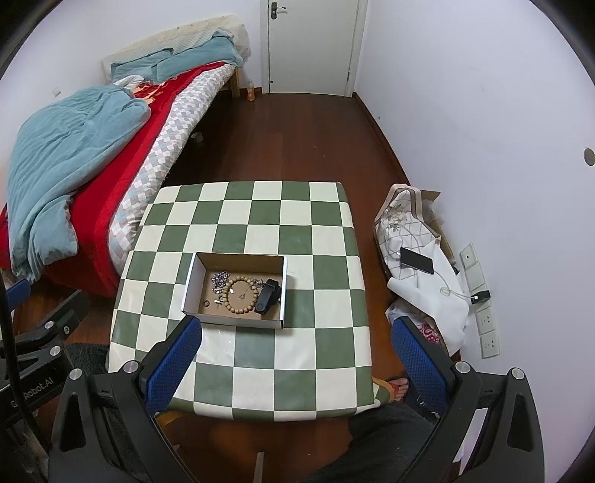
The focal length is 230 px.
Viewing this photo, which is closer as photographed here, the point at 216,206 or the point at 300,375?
the point at 300,375

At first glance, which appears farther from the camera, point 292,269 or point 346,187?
point 346,187

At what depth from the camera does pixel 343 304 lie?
0.45 metres

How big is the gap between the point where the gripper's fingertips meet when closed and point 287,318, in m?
0.32

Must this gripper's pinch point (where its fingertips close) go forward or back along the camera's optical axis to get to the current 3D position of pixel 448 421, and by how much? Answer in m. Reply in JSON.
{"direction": "back", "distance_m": 0.088}

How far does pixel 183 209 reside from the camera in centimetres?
55.7

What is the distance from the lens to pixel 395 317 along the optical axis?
795mm

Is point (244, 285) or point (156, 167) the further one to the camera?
point (156, 167)

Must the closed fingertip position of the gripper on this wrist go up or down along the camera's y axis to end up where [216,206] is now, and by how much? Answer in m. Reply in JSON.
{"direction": "up", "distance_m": 0.158}

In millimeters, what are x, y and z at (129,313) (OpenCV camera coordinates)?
(-378, 138, 406)

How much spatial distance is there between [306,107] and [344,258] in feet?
6.05

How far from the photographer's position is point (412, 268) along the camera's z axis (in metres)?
0.76

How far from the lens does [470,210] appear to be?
0.70m

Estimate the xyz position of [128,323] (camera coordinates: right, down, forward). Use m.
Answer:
(-0.375, 0.158, 0.395)

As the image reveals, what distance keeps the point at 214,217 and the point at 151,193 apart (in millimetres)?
300

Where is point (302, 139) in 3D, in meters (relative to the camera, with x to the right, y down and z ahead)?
(0.043, -0.794, 1.479)

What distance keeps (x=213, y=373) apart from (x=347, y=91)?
8.386ft

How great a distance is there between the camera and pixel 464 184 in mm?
720

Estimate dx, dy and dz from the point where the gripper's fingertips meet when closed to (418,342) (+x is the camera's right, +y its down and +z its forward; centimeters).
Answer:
(5.2, 0.2, -4.5)

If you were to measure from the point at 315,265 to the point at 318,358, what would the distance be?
0.20 m

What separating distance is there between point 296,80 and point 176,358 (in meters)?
2.48

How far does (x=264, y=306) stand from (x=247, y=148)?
131.4cm

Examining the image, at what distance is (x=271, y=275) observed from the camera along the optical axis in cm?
47.3

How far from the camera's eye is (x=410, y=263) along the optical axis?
768 millimetres

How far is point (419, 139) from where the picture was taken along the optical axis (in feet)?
3.32

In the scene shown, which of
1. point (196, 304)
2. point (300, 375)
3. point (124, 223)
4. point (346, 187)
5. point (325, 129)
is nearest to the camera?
point (300, 375)

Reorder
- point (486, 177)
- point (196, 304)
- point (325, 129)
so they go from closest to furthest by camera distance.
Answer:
point (196, 304) < point (486, 177) < point (325, 129)
